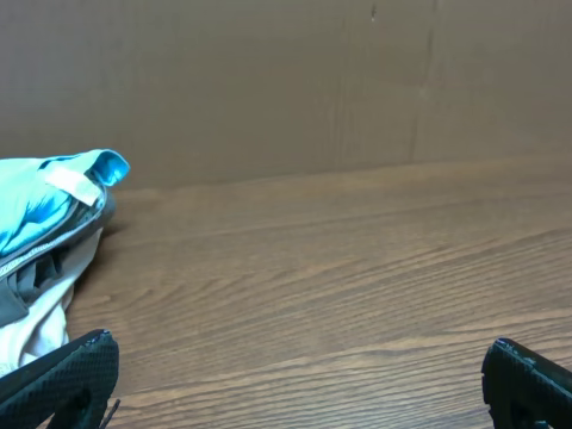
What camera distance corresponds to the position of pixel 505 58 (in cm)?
61.7

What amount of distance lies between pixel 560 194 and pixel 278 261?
452 millimetres

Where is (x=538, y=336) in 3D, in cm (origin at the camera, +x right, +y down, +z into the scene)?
(21.8, 10.6, 32.1)

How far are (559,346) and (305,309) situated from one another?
0.218 m

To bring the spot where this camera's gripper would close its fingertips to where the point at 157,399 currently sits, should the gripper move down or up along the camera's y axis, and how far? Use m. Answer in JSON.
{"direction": "down", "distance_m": 0.100}

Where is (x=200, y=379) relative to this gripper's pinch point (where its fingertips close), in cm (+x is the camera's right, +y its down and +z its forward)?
(-6.8, 9.1, 20.0)

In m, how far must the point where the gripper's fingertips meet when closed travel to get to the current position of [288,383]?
0.217

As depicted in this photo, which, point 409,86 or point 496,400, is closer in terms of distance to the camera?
point 496,400

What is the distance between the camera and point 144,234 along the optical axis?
1.595ft

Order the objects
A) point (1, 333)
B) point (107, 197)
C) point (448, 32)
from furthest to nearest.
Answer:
point (448, 32) > point (107, 197) > point (1, 333)

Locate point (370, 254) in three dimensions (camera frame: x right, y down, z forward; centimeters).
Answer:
(9.5, 4.5, 43.6)

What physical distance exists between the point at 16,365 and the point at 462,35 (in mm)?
672

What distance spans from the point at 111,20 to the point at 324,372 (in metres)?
0.470

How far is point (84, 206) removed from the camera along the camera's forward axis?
15.49 inches

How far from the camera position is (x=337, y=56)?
0.558 metres

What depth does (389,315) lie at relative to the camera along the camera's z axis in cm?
35.0

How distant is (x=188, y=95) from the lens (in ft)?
1.787

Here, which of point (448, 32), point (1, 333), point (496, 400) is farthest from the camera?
point (448, 32)

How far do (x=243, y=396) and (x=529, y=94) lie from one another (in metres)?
0.689

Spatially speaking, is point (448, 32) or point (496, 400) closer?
point (496, 400)

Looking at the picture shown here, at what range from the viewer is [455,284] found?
387 mm

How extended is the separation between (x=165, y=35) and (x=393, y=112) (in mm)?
358

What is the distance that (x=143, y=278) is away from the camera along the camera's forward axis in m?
0.408

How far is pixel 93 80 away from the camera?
1.675 feet

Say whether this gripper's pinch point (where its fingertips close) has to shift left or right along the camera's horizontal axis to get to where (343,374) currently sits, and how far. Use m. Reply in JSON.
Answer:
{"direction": "right", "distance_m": 0.041}

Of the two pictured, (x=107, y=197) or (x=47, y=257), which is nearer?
(x=47, y=257)

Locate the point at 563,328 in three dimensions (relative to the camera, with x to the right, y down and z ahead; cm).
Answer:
(24.6, 10.1, 32.9)
